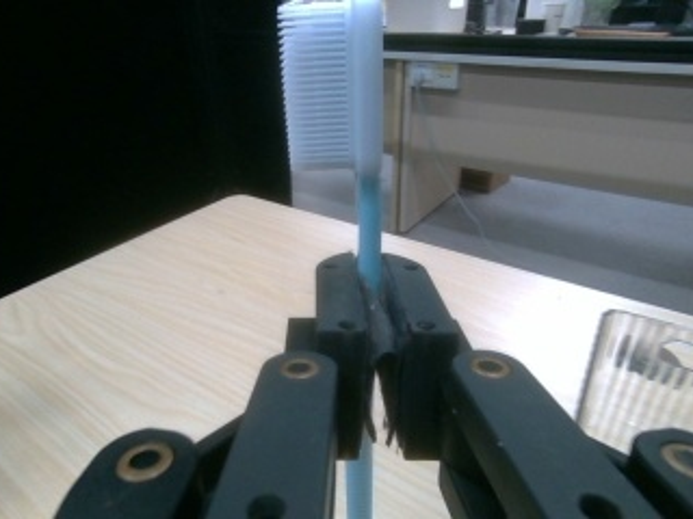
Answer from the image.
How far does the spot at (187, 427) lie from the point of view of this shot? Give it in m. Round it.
The camera is 0.33 m from the spot at (187, 427).
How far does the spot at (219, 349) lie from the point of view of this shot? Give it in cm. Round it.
That's 40 cm.
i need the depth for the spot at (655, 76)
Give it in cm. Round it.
I'd say 127 cm.
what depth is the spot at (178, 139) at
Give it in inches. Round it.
It's about 55 in away.
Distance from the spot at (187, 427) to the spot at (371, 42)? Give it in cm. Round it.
Approximately 31 cm.
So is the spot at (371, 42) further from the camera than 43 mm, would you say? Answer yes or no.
yes
